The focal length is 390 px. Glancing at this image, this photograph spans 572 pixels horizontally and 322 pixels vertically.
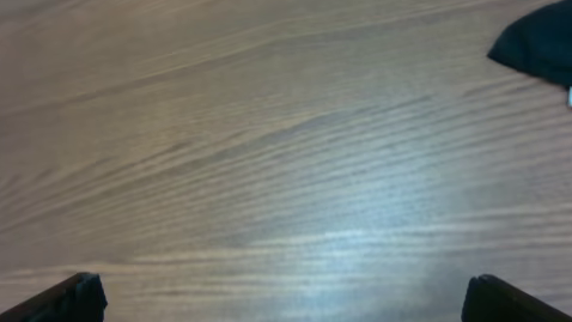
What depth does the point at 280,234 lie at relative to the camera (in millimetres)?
385

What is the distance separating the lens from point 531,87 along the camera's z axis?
0.36 m

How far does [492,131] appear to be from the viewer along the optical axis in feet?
1.18

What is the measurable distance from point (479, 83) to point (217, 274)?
12.52 inches

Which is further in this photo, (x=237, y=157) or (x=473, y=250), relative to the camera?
(x=237, y=157)

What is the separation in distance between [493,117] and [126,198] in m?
0.39

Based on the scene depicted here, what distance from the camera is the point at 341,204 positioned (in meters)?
0.38

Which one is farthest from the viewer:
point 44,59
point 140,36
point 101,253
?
point 44,59

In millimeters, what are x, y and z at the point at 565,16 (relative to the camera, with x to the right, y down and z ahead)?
(252, -131, 346)

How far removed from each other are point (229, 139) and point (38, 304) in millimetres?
356

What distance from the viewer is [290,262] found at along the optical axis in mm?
376

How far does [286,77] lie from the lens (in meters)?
0.43

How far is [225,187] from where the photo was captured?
412 mm

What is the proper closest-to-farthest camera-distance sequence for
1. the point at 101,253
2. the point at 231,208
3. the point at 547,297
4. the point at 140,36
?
the point at 547,297, the point at 231,208, the point at 101,253, the point at 140,36

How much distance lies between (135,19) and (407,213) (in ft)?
1.36

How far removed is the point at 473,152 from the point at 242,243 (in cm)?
23.8

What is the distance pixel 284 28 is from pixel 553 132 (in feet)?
0.95

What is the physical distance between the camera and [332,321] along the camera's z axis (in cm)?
35.4

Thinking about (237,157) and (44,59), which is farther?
(44,59)

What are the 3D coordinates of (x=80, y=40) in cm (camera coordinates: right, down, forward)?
(-27.9, -16.4, 52.0)

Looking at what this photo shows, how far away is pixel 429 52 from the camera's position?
1.287ft

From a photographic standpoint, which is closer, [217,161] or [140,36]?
[217,161]

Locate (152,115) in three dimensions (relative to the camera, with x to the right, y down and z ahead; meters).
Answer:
(-0.158, -0.054, 0.459)
